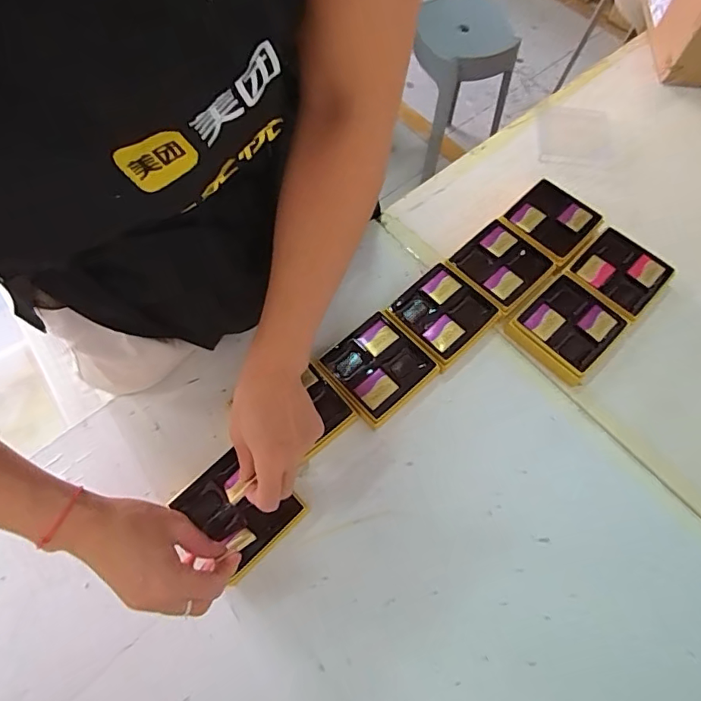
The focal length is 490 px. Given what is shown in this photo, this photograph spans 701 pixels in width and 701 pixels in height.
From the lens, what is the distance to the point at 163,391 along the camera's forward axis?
1.792ft

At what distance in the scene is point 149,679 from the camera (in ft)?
1.443

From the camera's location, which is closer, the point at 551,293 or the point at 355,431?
the point at 355,431

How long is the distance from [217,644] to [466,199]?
615mm

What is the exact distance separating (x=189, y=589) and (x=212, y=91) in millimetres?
339

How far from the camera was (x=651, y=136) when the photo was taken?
0.738 meters

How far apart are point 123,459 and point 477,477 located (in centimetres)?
37.2

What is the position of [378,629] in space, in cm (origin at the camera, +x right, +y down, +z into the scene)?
(2.6, 26.0, 45.8)

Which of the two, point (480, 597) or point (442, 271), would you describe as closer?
point (480, 597)

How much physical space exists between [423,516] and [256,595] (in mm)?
178

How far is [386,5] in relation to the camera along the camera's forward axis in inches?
9.40

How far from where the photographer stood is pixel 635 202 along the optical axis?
2.140ft

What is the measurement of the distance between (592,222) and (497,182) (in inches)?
5.81

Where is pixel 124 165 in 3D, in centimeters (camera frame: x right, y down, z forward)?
(-10.4, -8.5, 22.6)

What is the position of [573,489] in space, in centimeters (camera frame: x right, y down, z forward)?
(23.0, 14.3, 50.5)

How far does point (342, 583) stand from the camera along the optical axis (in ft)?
1.553

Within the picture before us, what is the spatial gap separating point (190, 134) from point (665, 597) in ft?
1.860

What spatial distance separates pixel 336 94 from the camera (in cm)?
28.5

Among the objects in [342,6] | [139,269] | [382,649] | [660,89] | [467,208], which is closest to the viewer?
[342,6]

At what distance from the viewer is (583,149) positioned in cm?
72.2

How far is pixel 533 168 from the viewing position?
711 millimetres

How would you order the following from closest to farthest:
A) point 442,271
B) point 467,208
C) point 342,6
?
point 342,6 → point 442,271 → point 467,208

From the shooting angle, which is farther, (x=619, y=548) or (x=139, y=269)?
(x=619, y=548)
